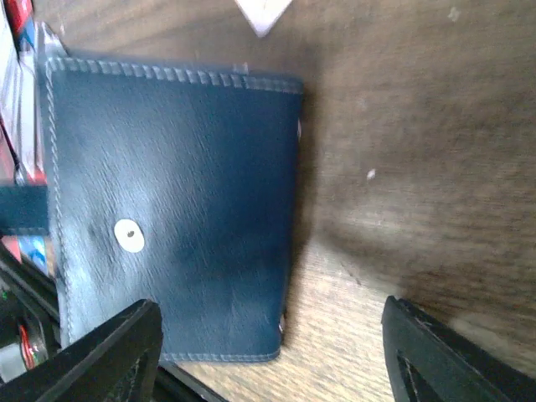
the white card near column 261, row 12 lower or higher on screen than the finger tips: higher
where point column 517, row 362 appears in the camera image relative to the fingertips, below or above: below
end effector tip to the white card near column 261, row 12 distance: 3.8 inches
